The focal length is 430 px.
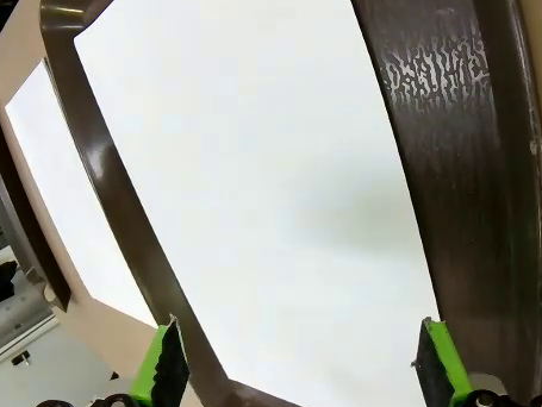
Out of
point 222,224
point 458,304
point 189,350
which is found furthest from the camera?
point 189,350

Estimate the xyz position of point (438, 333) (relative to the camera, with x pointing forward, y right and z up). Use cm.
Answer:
(11.8, 5.0, -3.9)

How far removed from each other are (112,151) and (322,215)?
0.179 meters

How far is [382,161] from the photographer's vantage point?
0.153 meters

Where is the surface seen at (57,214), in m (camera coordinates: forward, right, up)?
(0.516, -0.279, -0.015)

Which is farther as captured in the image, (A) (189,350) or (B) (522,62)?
(A) (189,350)

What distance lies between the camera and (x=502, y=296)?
0.463 feet

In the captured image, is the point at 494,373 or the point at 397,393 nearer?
the point at 494,373

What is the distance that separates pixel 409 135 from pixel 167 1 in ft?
0.437

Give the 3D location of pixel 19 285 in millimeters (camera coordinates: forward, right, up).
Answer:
(3993, -2686, -859)

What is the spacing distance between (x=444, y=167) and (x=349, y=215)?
0.050 metres

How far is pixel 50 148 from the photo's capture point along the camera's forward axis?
426mm

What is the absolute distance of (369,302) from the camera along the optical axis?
18.9 centimetres

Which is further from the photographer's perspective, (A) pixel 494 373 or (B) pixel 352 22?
(A) pixel 494 373

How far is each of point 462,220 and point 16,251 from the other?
951 millimetres

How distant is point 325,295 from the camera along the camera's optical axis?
209 mm

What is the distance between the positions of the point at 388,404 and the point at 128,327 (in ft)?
1.319

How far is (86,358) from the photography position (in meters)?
4.445

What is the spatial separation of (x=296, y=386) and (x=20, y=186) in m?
0.551

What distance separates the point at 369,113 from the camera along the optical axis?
147 millimetres

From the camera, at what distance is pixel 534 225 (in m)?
0.122

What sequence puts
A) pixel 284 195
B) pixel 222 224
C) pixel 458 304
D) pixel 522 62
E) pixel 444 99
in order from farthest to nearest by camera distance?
1. pixel 222 224
2. pixel 284 195
3. pixel 458 304
4. pixel 444 99
5. pixel 522 62

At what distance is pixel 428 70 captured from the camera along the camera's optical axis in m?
0.127
